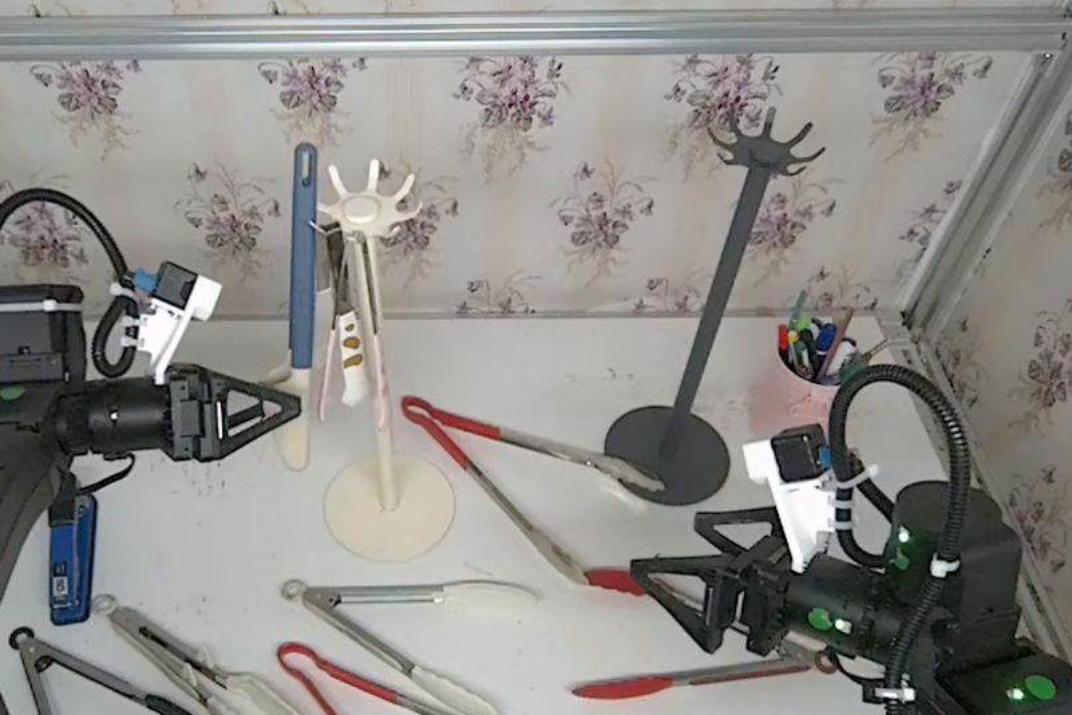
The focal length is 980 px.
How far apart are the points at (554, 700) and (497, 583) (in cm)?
13.3
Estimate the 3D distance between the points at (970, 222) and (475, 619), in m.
0.75
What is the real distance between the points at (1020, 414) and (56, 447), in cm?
102.0
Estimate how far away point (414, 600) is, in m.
0.97
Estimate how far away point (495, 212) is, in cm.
116.4
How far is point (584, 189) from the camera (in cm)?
115.3
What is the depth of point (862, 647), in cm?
63.2
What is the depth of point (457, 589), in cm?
95.9
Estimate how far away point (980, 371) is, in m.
1.19
